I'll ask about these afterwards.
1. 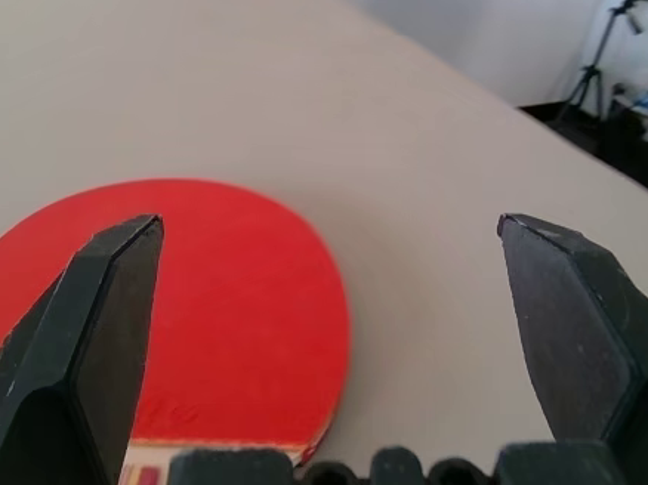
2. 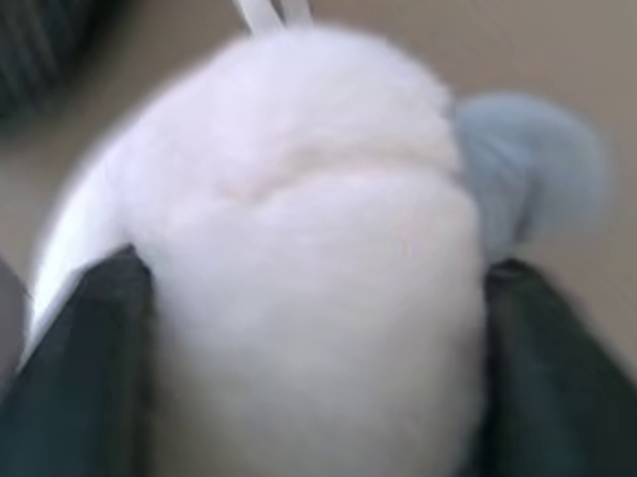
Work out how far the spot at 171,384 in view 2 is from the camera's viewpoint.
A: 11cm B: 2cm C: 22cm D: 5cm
A
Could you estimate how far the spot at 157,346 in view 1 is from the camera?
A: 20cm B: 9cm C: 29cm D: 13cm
A
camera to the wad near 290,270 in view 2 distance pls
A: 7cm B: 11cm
B
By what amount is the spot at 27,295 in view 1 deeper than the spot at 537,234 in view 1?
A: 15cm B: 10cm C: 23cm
B
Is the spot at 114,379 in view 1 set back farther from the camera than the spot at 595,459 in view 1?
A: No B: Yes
B
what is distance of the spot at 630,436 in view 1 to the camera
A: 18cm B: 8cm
B
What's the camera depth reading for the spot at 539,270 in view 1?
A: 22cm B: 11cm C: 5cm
B
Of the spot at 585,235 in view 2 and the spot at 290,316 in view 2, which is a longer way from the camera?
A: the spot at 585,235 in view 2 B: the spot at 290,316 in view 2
A
